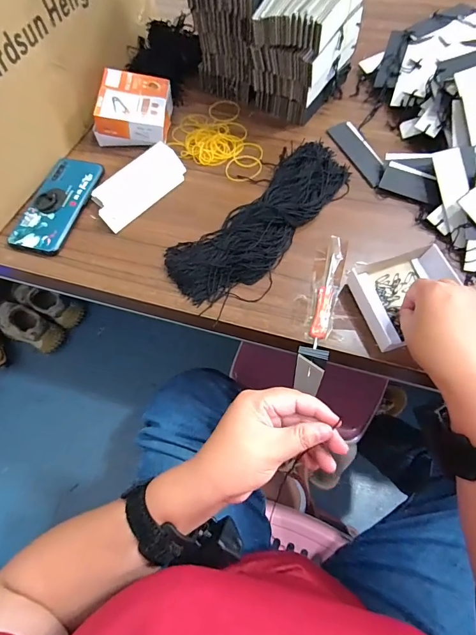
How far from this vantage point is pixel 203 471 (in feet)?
0.930

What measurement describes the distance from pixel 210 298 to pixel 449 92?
421mm

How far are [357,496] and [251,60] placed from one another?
3.490 feet

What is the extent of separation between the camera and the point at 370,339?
0.401m

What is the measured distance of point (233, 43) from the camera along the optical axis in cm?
49.8

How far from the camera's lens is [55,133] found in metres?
0.507

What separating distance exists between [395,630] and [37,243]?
20.57 inches

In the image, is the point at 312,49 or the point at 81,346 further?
the point at 81,346

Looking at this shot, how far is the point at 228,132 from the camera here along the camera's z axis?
0.544 meters

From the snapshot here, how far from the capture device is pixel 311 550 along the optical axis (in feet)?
1.877

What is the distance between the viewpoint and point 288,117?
54.8cm

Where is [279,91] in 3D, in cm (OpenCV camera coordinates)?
(6.0, -33.0, 52.3)

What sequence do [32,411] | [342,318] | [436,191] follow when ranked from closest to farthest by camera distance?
1. [342,318]
2. [436,191]
3. [32,411]

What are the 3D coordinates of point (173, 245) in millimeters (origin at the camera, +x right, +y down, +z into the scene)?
(-84, -93, 464)

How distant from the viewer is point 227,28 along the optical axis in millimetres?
483

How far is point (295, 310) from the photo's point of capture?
0.418 metres

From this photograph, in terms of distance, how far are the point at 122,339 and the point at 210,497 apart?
105.5cm

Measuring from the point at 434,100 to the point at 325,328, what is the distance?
36.2 centimetres

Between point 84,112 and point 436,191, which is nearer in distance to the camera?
point 436,191

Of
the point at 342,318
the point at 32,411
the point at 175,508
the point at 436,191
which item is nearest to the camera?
the point at 175,508

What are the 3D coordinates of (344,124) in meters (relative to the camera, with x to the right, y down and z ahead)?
(0.161, -0.292, 0.542)

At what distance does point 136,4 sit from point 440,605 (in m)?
0.923
